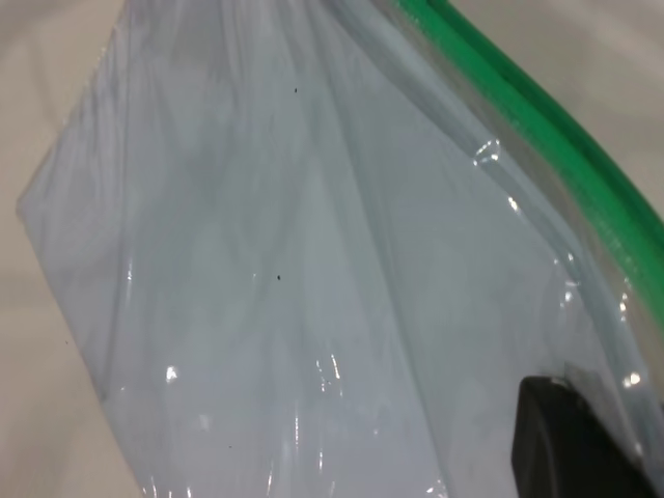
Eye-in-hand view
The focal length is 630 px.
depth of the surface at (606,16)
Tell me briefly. Depth: 22.0 cm.
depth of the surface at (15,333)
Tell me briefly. Depth: 32.6 cm.
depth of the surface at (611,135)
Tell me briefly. Depth: 20.8 cm.
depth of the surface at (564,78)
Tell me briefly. Depth: 22.0 cm.
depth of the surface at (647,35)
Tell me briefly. Depth: 21.3 cm.
